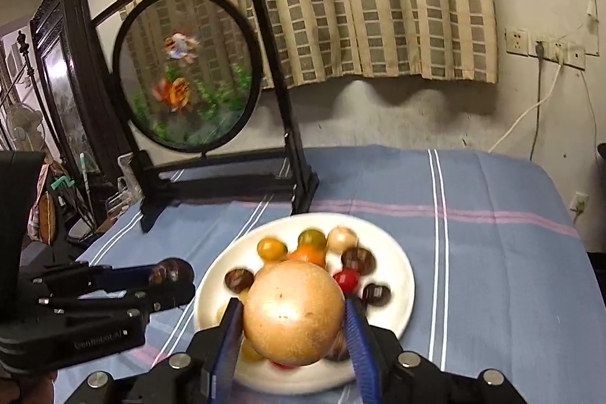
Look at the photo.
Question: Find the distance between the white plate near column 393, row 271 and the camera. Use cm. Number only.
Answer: 32.3

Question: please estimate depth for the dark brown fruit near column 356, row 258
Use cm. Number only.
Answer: 34.4

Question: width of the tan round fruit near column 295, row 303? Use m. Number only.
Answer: 0.040

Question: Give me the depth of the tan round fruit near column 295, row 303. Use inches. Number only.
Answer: 4.3

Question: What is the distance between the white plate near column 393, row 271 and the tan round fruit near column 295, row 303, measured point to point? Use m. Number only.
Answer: 0.243

